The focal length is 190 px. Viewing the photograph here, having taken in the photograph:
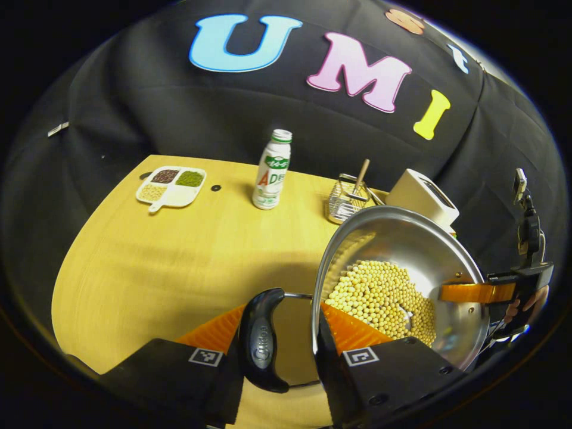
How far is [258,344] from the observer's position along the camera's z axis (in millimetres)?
86

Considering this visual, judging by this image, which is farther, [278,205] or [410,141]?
[410,141]

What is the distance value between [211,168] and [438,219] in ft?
2.174

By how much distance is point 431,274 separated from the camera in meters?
0.234

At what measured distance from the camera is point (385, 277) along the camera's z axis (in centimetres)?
23.4

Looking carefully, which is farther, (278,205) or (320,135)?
(320,135)

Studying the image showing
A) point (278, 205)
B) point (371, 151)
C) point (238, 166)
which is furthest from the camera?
point (371, 151)

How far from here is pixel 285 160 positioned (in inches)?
14.30

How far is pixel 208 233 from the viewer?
35.3 centimetres

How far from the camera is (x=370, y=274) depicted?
0.233m

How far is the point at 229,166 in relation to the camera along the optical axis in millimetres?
562

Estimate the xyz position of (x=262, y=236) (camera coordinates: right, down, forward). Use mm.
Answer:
(-48, 51, 381)

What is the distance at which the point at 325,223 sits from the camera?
45.8 cm

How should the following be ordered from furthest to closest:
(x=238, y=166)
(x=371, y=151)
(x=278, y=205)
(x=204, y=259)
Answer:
1. (x=371, y=151)
2. (x=238, y=166)
3. (x=278, y=205)
4. (x=204, y=259)

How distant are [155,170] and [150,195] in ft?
0.390

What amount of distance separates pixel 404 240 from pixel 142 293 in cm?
41.4

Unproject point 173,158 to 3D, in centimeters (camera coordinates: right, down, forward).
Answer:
(-36.9, -21.1, 52.4)

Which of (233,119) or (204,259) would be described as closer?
(204,259)

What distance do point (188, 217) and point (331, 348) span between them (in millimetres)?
378

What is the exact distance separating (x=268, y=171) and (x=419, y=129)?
73.0 centimetres

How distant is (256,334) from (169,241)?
0.974 ft

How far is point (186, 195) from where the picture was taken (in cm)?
39.2

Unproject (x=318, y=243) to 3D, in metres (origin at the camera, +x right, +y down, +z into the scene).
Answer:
(0.070, 0.072, 0.400)
